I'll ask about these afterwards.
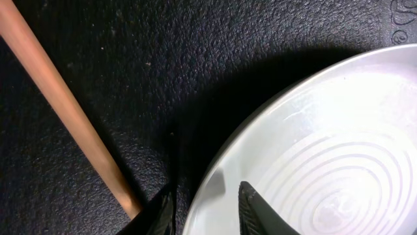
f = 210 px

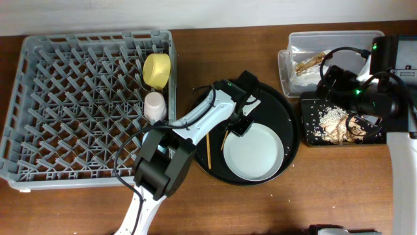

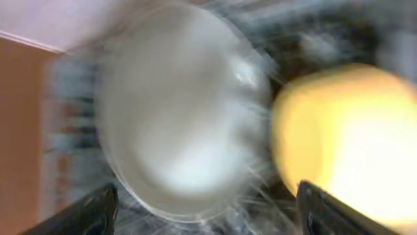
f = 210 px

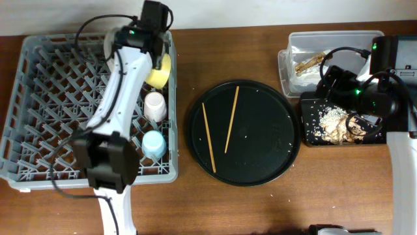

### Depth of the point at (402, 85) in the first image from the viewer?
Approx. 0.100 m.

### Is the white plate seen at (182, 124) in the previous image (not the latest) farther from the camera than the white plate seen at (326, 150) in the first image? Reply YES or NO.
YES.

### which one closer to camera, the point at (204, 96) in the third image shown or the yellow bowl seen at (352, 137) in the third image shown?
The yellow bowl seen at (352, 137) in the third image shown.

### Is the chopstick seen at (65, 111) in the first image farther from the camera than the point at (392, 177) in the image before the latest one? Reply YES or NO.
NO.

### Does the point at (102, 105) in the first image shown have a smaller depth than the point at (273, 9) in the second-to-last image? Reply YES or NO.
YES.

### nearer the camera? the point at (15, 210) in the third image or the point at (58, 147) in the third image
The point at (58, 147) in the third image.

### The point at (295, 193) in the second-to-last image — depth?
Approx. 0.166 m.

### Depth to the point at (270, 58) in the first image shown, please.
Approx. 0.089 m.

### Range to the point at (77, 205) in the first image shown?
Approx. 0.095 m.

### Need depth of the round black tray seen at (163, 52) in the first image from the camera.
Approx. 0.080 m.

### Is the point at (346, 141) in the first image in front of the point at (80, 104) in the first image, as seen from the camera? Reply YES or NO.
NO.

